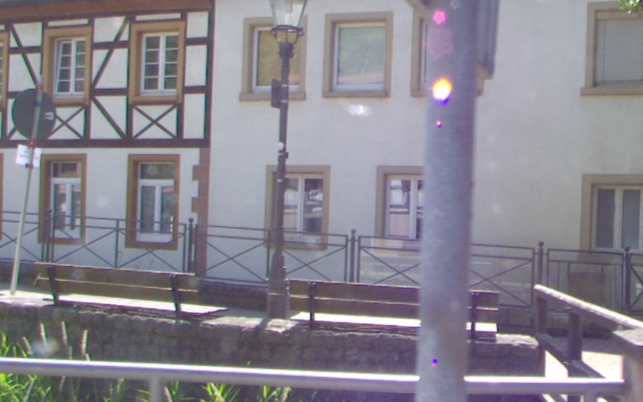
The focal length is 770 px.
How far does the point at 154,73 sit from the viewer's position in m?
19.0

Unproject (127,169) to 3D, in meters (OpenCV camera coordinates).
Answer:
(-4.08, -0.63, 17.20)

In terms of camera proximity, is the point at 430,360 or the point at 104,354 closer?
the point at 430,360

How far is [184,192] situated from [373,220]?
13.8ft

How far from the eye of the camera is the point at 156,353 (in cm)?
794

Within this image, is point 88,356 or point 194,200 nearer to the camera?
point 88,356

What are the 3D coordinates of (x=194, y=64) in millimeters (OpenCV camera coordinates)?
(-2567, -2707, 16554)

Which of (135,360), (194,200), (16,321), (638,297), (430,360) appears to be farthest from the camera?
(194,200)

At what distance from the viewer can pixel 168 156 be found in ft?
54.9

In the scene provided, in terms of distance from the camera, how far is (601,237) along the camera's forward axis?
1321 cm

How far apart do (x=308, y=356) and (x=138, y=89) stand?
1104 centimetres

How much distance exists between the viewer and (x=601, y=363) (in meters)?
8.61

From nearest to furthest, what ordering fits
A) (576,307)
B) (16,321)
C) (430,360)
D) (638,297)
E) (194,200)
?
1. (576,307)
2. (430,360)
3. (16,321)
4. (638,297)
5. (194,200)

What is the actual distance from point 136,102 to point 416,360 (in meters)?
11.5

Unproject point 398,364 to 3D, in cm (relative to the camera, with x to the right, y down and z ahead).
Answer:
(74, 150, 723)

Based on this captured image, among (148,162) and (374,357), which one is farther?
(148,162)

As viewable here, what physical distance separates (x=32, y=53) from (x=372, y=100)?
8369mm

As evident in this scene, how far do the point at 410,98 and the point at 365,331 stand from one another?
7.88 m

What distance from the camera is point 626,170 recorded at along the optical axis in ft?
42.3

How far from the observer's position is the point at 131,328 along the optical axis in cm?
808

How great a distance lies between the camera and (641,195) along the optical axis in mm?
12928

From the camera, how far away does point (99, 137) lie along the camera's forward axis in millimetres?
17469

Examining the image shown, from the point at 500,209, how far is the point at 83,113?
9.45 metres
